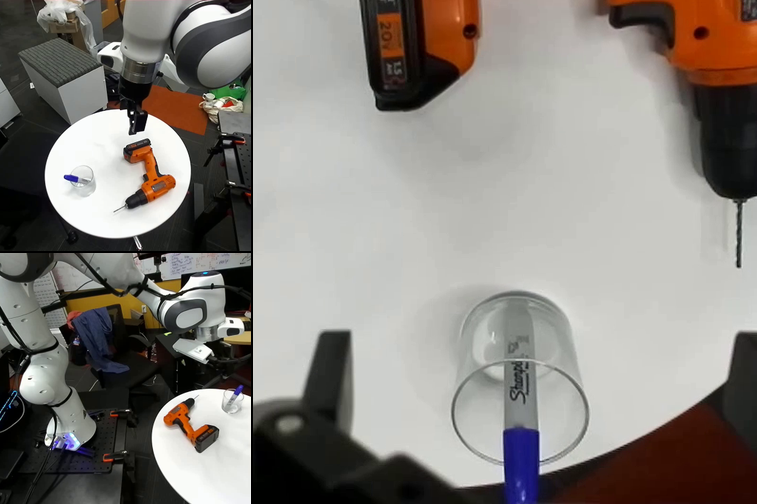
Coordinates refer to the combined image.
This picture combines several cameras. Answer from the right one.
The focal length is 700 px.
(1) Need depth of the pen at (520, 410) from the camera.
Solution: The depth is 17 inches.
(2) The spot at (476, 173) — depth?
Solution: I'd say 18 inches.
(3) depth from camera for the spot at (729, 224)
Solution: 19 inches or so.
(4) Work out how far the spot at (653, 344) is from the camera's viewpoint.
Solution: Roughly 20 inches.
(5) Say whether the spot at (467, 108) sits closer to the lens than the spot at (426, 332) does.
Solution: Yes.
(6) How far is the spot at (597, 18) from me, looking through this camera?
Solution: 16 inches or so.
